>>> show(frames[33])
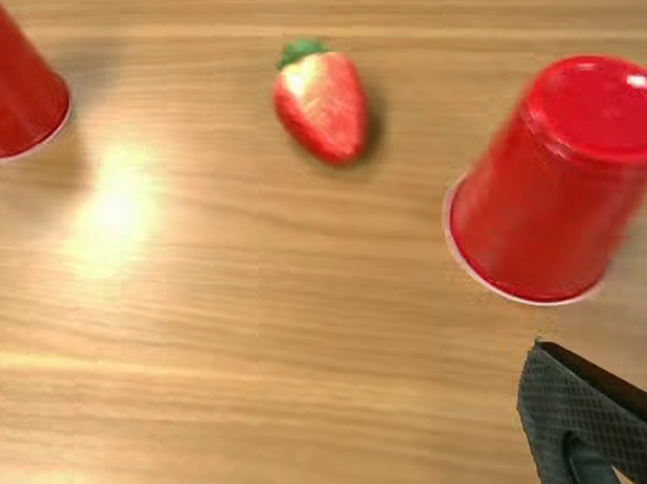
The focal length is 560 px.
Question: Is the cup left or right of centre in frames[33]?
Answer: Right.

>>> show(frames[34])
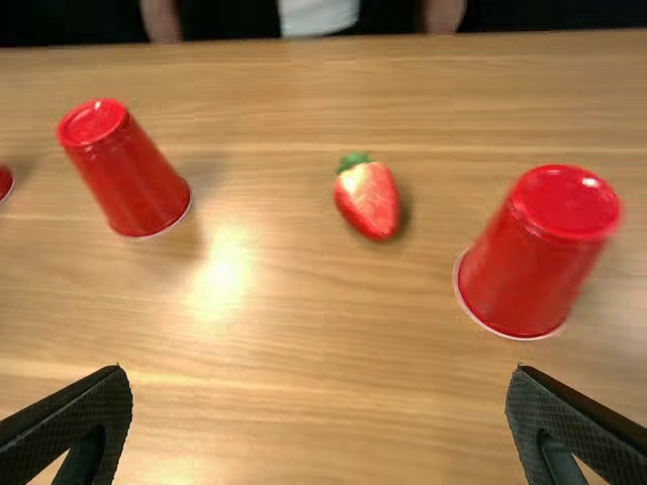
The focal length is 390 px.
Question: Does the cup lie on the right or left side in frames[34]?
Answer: Right.

